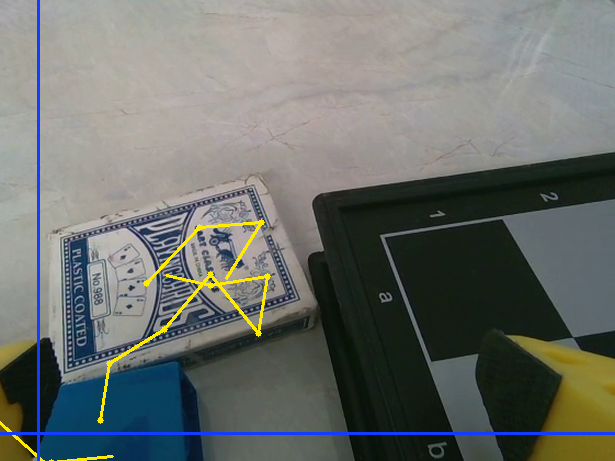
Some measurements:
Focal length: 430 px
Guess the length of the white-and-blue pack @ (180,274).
about 8.9 centimeters
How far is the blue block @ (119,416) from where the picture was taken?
about 11.6 centimeters
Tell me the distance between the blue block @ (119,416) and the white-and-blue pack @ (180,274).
about 5.2 centimeters
